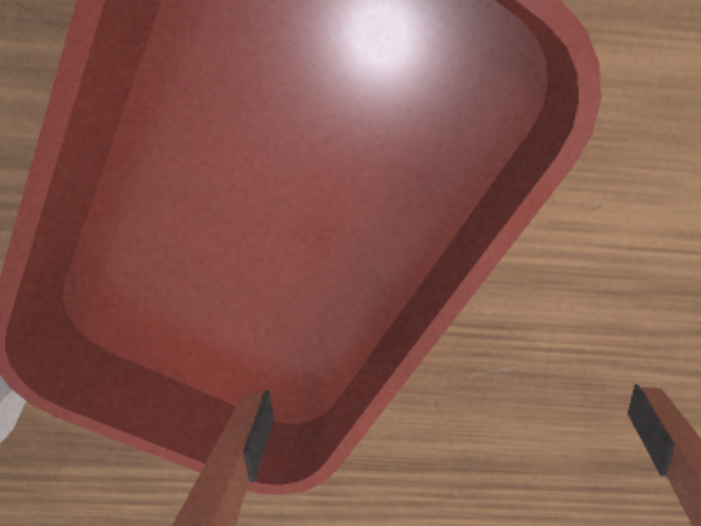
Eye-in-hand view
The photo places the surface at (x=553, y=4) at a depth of 4 in.
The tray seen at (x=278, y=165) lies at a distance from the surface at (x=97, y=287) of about 3 in.
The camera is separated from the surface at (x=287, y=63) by 6 in.
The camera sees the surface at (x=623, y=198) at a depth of 6 in.
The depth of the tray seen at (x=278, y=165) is 6 in.
